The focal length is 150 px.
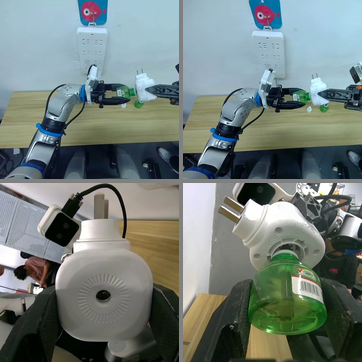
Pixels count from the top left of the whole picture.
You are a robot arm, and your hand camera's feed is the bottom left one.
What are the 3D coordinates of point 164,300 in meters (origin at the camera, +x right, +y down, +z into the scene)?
(0.039, 0.015, 0.074)

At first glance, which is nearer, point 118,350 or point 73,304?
point 73,304

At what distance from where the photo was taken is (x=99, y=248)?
84 mm

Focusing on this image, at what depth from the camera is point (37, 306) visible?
0.071 metres

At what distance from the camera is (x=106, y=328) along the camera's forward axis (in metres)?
0.087

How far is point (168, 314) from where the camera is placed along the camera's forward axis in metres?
0.068

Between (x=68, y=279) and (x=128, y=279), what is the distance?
0.033 m

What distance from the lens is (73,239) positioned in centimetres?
24.8

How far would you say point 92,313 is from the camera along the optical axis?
8.6 centimetres

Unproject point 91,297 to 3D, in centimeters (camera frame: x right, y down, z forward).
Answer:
(0.1, 1.5, 8.3)

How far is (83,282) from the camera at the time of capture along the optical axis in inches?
3.17

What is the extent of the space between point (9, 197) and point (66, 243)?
52.51 inches

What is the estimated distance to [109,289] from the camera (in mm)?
82

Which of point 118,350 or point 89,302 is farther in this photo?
point 118,350

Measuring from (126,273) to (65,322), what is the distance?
1.84 inches

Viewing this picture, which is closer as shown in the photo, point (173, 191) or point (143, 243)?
point (173, 191)

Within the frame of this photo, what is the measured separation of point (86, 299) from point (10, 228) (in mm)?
1520
